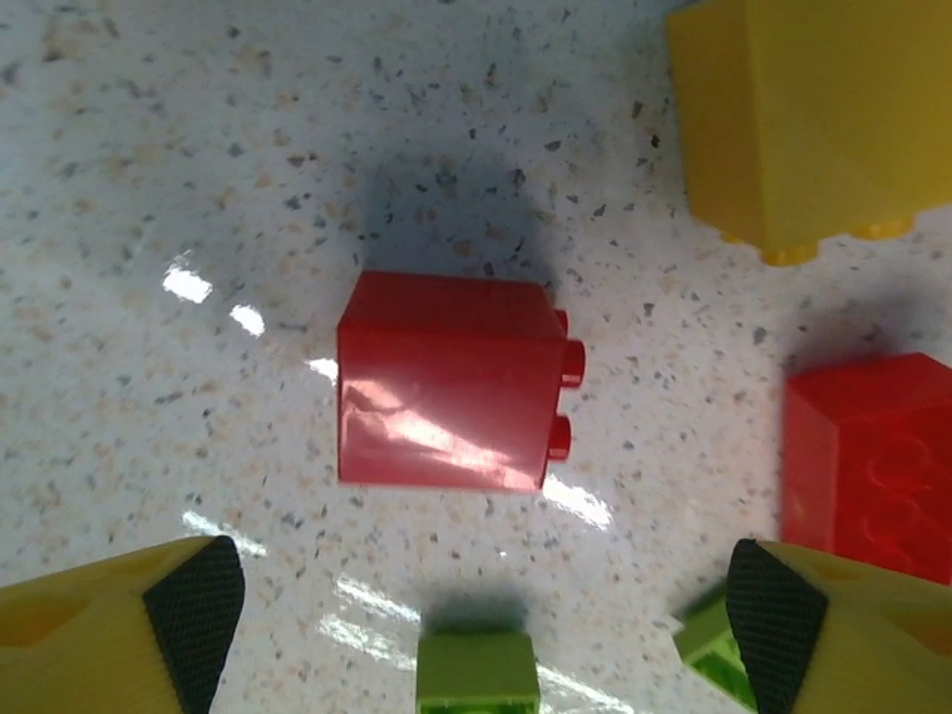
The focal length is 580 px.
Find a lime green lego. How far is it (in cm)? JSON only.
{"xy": [467, 673], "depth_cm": 15.0}
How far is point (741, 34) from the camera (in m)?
0.081
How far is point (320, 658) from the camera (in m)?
0.169
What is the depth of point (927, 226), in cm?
12.3
